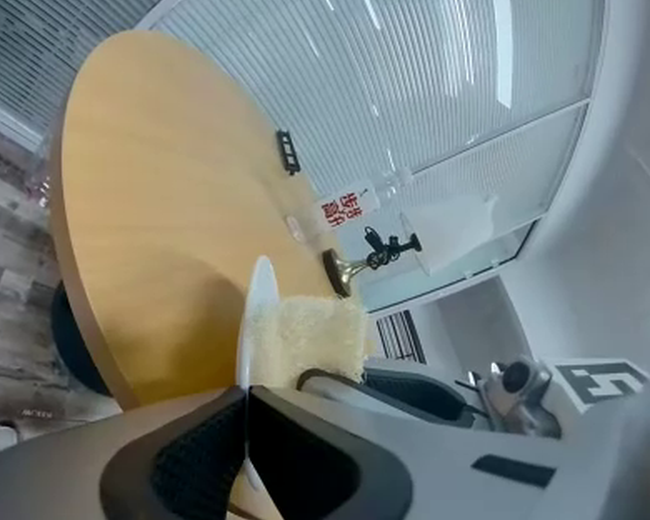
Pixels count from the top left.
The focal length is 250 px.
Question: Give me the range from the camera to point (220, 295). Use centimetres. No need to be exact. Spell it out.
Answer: Nineteen centimetres

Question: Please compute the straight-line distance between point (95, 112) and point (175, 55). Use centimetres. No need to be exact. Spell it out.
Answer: Twenty-eight centimetres

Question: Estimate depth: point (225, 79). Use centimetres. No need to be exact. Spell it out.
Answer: Fifty centimetres

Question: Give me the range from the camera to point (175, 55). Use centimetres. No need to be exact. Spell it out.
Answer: Twenty-nine centimetres

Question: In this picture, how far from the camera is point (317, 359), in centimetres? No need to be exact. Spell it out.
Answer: Twelve centimetres

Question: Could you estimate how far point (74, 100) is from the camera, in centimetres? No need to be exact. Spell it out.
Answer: Ten centimetres

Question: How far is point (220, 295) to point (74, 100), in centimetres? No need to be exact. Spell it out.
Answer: Nineteen centimetres

